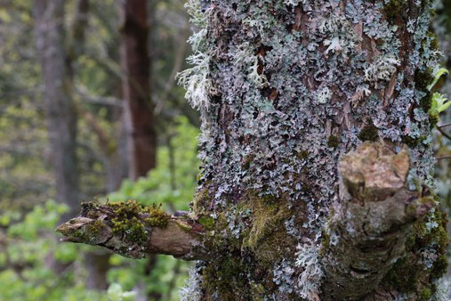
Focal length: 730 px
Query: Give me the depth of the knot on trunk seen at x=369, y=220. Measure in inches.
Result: roughly 26.9 inches
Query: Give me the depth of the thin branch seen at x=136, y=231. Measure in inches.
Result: roughly 31.8 inches
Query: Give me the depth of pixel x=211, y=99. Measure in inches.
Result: roughly 33.9 inches
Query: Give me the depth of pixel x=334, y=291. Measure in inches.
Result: roughly 30.8 inches
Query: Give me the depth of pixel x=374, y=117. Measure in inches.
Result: roughly 31.5 inches
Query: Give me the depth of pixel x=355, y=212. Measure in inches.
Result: roughly 27.2 inches
